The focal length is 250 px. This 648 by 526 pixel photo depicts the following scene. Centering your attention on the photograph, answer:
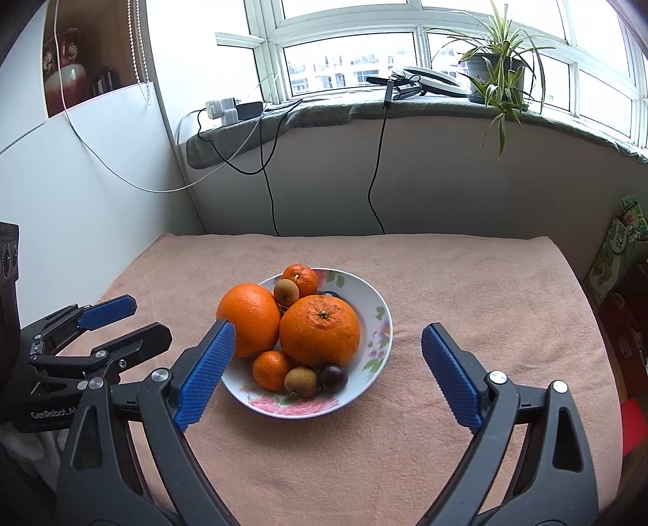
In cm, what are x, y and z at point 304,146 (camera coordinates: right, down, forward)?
(-3.8, -22.6, 45.3)

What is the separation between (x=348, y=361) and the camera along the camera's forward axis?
0.210 meters

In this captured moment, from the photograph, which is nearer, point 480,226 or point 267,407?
point 267,407

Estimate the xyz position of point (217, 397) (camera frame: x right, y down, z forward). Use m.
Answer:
(-0.109, 0.139, 0.215)

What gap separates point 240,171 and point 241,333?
42.7 cm

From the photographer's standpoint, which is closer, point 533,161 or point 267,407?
point 267,407

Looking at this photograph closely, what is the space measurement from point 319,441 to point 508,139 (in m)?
0.543

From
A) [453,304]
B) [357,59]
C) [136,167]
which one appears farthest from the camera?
[357,59]

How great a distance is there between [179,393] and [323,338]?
14.4 centimetres

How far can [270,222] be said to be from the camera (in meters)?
0.587

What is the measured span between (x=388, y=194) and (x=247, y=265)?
295 mm

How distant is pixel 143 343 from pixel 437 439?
0.222m

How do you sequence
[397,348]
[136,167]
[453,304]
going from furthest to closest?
1. [136,167]
2. [453,304]
3. [397,348]

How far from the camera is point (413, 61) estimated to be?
83.7 centimetres

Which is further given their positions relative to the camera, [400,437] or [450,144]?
[450,144]

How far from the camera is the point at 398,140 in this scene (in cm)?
40.4

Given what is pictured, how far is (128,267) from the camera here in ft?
1.436

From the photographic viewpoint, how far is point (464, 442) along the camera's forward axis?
0.144 metres

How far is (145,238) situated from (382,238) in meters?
0.524

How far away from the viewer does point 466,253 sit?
0.319m

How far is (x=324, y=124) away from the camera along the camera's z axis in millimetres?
420

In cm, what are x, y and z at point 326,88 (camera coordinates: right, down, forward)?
(1.2, -85.9, 103.4)

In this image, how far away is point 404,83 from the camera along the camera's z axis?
0.415 meters
